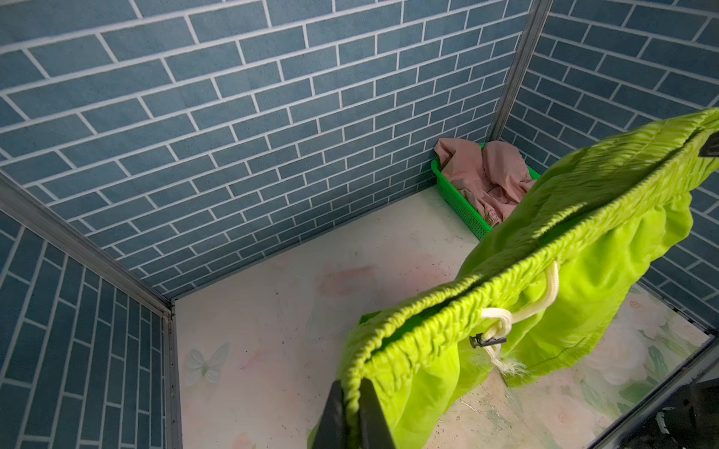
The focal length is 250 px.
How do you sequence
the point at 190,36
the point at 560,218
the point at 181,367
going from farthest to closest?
the point at 181,367 > the point at 190,36 > the point at 560,218

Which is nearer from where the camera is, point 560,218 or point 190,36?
point 560,218

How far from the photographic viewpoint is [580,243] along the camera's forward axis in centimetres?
17.0

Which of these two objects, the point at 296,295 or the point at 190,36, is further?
the point at 296,295

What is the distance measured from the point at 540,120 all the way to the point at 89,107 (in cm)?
106.8

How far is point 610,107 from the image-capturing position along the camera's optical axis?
0.622m

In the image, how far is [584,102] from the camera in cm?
66.1

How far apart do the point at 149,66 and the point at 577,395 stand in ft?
3.211

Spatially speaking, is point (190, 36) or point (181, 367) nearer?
point (190, 36)

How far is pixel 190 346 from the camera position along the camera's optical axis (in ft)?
2.127

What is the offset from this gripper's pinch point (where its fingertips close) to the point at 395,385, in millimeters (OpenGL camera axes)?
(20, -8, -17)

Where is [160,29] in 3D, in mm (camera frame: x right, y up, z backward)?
(-284, 300, -379)

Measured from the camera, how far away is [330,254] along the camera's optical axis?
2.583 feet

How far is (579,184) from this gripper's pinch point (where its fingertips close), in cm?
22.3

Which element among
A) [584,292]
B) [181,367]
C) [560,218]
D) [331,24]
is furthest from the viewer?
[181,367]

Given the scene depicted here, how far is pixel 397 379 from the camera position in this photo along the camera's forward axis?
0.110 metres

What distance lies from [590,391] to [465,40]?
0.809 meters

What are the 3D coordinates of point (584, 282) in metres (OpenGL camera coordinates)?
(0.219, -0.034, -0.235)

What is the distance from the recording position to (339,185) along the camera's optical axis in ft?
2.493

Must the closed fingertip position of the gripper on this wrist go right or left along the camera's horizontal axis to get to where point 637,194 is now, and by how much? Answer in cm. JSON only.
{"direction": "right", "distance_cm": 18.7}

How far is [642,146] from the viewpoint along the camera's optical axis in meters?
0.185

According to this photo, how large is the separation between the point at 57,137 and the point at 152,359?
501mm

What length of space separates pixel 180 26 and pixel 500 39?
76.5 centimetres

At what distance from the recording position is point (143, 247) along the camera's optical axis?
59.1cm

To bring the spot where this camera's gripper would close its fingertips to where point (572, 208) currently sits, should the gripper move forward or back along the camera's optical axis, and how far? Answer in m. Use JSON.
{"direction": "forward", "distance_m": 0.076}

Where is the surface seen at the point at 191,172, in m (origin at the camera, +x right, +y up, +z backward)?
(-0.334, 0.140, -0.529)

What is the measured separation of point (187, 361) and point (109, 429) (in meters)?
0.172
